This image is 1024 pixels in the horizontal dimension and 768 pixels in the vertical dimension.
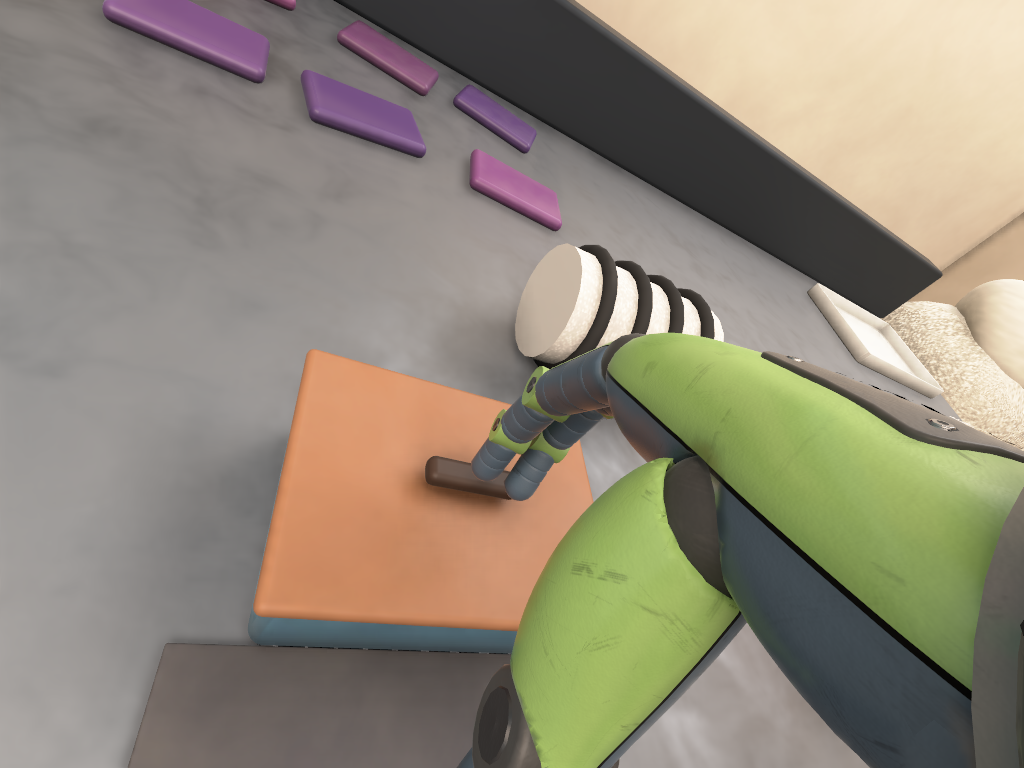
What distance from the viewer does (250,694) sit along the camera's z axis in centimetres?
21.9

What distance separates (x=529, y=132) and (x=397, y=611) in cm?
76.6

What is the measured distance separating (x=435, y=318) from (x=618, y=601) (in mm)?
381

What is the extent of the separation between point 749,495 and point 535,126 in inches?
37.13

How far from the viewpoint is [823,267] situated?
1.245 meters

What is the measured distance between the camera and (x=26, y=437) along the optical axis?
0.777 feet

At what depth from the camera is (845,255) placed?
1224 mm

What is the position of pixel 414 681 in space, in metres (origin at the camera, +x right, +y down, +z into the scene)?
(-0.048, 0.146, 0.255)

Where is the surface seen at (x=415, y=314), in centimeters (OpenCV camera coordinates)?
(-8.0, -5.8, 42.9)

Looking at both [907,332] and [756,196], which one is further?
[907,332]

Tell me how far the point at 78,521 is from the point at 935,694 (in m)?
0.294

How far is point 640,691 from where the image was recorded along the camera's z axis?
0.259 feet

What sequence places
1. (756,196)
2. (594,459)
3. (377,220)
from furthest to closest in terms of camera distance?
(756,196) > (377,220) > (594,459)

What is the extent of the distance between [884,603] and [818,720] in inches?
17.65

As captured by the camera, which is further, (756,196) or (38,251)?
(756,196)

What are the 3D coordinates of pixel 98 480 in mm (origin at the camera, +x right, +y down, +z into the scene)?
(-192, 45, 241)

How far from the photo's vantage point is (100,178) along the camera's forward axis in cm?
34.7

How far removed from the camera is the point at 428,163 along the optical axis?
604 millimetres

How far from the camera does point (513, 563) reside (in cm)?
24.9

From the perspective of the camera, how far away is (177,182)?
0.381m

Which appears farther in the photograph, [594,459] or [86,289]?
[594,459]

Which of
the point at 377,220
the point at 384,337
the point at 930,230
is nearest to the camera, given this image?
the point at 384,337

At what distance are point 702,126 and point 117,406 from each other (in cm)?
100.7
